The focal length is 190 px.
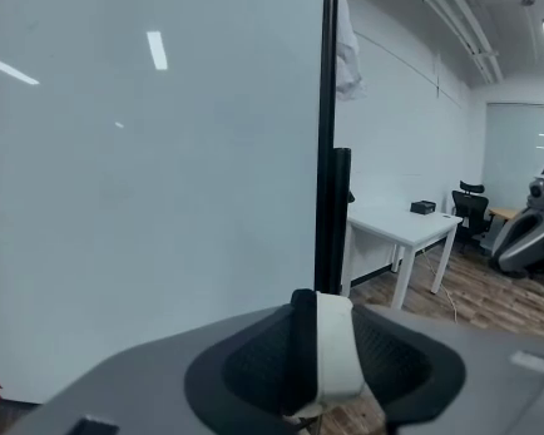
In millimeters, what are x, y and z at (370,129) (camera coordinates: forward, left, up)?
(1256, -743, 699)

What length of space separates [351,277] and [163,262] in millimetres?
1725

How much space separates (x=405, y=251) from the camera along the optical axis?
0.889 metres

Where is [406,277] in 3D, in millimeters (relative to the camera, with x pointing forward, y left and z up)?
(921, -790, -376)

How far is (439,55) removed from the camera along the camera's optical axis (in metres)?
1.291

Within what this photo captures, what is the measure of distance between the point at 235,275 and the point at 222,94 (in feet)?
0.571

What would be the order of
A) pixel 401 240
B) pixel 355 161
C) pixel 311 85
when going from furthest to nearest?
pixel 355 161, pixel 401 240, pixel 311 85

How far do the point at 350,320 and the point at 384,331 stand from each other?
0.031 m

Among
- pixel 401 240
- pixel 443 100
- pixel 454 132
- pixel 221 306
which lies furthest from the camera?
pixel 454 132

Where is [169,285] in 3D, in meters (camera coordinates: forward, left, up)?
(0.179, 0.102, -0.065)

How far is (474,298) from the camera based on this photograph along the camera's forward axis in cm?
108.7

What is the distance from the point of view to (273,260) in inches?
8.41

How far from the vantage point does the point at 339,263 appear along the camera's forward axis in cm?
23.8

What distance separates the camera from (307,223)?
8.55 inches

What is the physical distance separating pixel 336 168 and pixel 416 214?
1.531m

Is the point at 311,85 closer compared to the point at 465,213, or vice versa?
the point at 311,85

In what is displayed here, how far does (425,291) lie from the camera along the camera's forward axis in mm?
1382

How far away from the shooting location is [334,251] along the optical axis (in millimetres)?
232

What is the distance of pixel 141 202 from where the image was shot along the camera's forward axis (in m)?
0.152

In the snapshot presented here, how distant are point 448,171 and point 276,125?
2886mm

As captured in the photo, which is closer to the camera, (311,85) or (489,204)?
(311,85)

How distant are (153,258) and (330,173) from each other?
200 mm

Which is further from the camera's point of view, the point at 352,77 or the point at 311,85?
the point at 352,77
